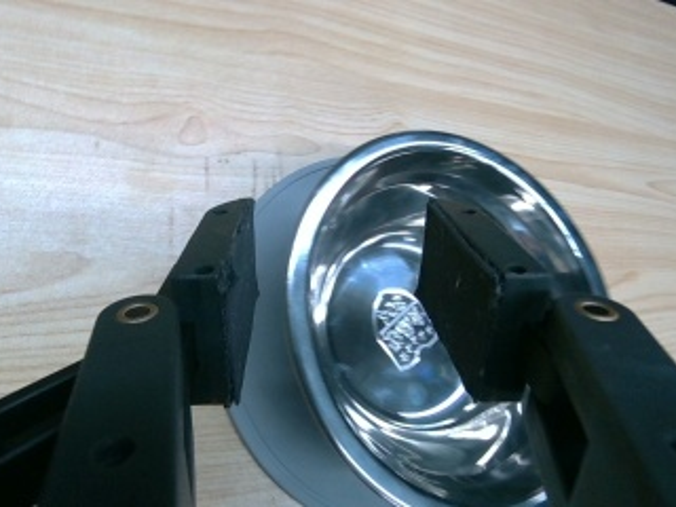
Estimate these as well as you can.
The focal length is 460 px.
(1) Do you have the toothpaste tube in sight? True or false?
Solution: False.
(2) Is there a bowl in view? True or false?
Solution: True.
